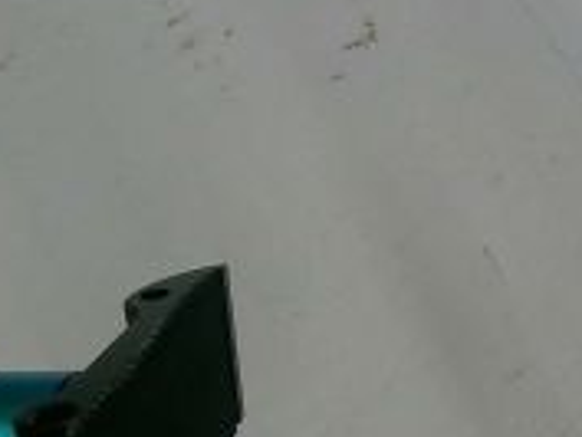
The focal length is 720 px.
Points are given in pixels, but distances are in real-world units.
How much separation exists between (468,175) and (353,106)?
0.05m

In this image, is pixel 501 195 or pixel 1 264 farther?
pixel 1 264

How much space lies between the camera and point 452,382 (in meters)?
0.24

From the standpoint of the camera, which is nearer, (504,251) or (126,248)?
(504,251)

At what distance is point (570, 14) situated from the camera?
0.851ft

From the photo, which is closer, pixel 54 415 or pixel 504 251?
pixel 54 415

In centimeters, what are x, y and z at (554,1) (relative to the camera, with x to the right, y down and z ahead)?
(10.0, -8.3, 26.2)

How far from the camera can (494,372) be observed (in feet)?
0.79

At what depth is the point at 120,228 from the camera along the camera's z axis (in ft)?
0.90

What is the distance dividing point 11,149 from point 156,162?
53 millimetres

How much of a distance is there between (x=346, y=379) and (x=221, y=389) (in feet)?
0.48

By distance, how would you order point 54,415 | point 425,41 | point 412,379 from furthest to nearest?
point 425,41 → point 412,379 → point 54,415

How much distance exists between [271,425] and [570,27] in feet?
0.60

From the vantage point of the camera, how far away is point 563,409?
0.23 m

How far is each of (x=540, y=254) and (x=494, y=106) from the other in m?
0.06

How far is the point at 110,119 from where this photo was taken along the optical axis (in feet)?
0.93

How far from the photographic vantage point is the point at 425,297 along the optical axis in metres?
0.25

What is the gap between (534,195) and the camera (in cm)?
24.9

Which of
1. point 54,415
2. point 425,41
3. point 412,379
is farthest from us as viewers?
point 425,41

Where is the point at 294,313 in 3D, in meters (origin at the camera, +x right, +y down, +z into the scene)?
(0.002, 0.034, 0.256)

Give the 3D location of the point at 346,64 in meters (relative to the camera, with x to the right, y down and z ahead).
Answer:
(0.022, -0.057, 0.271)

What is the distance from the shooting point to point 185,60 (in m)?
0.28
